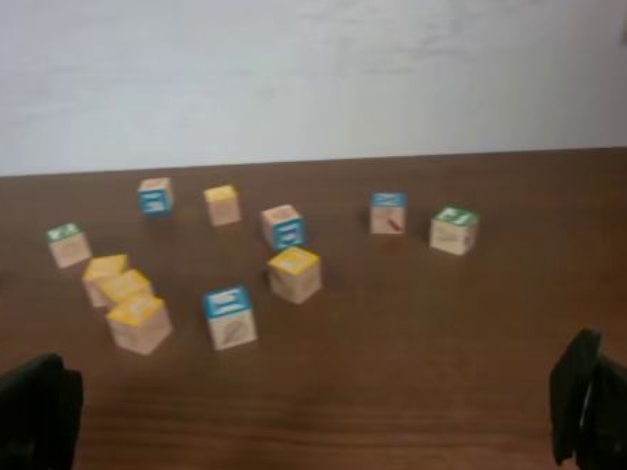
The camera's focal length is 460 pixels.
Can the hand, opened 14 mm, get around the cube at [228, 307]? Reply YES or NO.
NO

